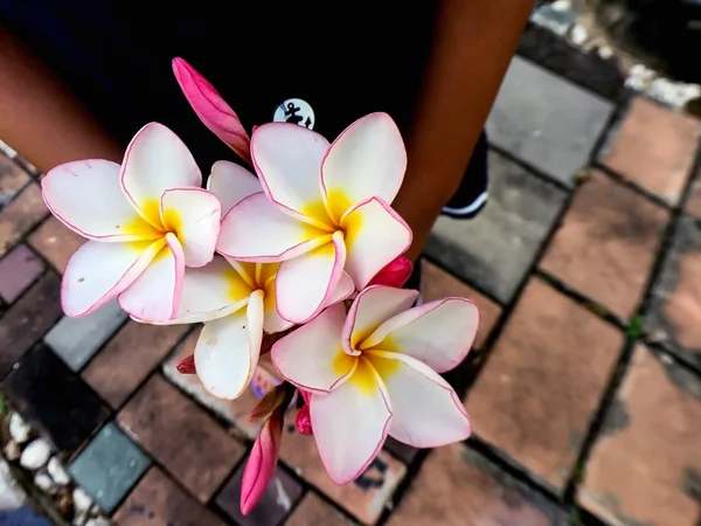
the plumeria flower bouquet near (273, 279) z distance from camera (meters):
0.376
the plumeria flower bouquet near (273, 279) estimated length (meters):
0.178
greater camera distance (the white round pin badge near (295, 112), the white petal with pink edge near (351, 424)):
white round pin badge
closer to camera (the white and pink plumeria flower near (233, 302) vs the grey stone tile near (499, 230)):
white and pink plumeria flower
